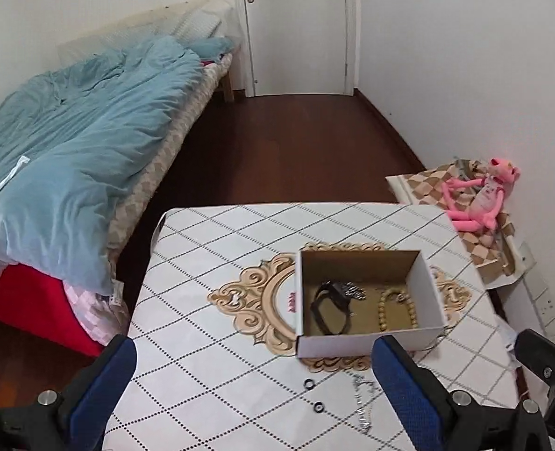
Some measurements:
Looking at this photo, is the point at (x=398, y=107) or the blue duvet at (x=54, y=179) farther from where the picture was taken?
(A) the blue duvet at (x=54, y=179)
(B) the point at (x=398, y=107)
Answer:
B
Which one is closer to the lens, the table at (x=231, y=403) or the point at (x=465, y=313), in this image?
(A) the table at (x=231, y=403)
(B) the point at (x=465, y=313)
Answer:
A
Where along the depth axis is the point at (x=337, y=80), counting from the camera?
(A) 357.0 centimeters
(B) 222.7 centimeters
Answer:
B
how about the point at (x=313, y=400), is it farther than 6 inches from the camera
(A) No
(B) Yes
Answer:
B
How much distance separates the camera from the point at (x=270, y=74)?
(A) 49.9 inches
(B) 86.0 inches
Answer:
B
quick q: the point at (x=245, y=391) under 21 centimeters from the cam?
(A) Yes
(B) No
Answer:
B
